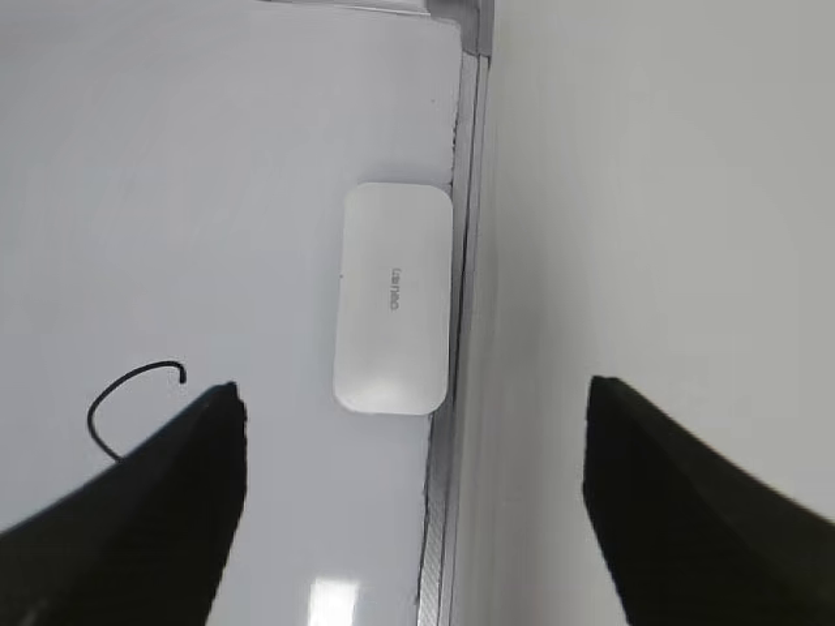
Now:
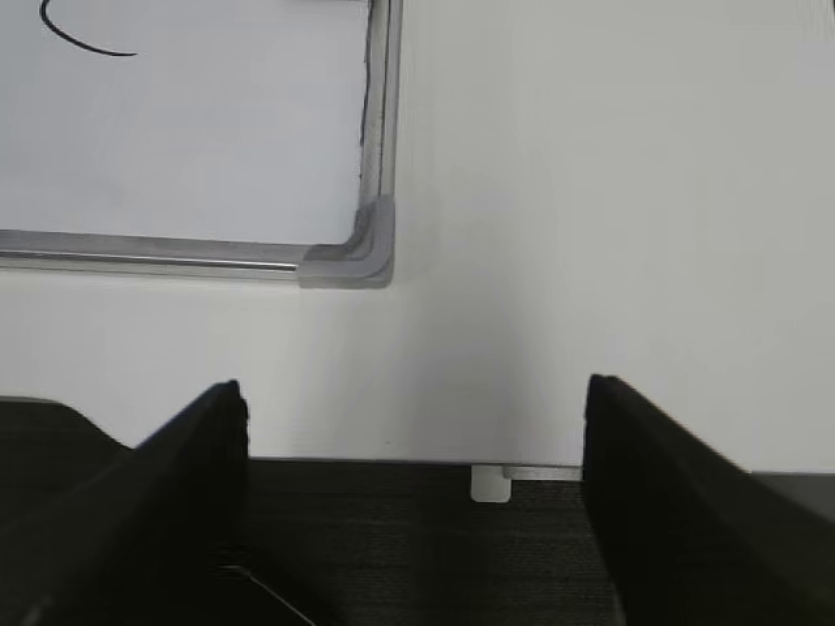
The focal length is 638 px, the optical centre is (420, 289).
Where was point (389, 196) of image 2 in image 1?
out of view
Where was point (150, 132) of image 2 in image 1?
hidden
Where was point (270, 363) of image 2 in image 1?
out of view
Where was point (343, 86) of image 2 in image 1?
[397, 528]
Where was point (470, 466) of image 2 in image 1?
out of view
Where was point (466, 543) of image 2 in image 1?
out of view
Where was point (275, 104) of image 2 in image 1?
[326, 547]
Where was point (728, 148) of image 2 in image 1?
hidden
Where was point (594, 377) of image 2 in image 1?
on the gripper
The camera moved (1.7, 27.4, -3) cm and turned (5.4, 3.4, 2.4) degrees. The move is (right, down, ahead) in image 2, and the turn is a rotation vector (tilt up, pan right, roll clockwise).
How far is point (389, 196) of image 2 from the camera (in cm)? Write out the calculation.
Same point in image 1: out of view, so can't triangulate
Estimated depth ≈ 33.4 cm
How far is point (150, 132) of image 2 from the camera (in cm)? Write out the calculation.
Same point in image 1: hidden, so can't triangulate
Estimated depth ≈ 34.6 cm
